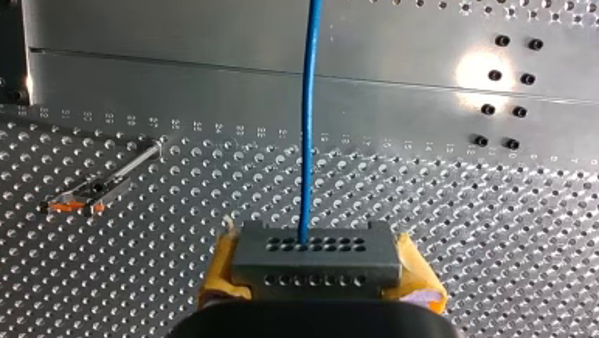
Query: Depth of point [540, 118] from the viewer? Tell me briefly.
Result: Relative to the camera, point [540, 118] sits at a depth of 43.4 cm.
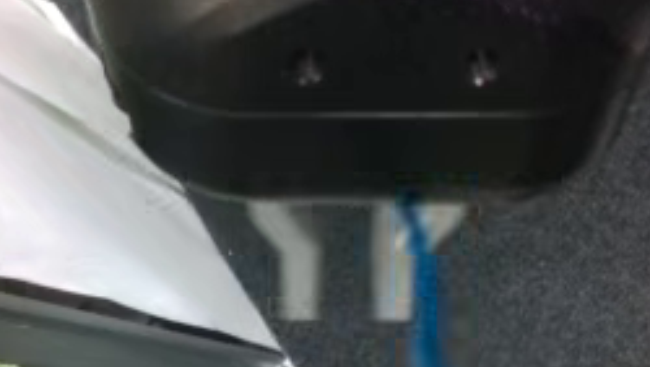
Query: Depth of point [274, 311] from the viewer? Tell me briefly.
Result: Relative to the camera, point [274, 311] sits at a depth of 57.6 cm.
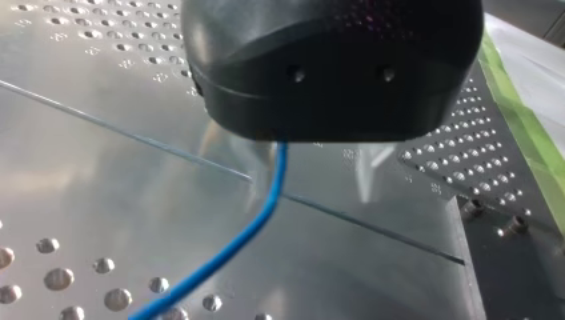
Query: Depth of point [549, 102] from the viewer? Tell me briefly.
Result: Relative to the camera, point [549, 102] sits at a depth of 48.4 cm.
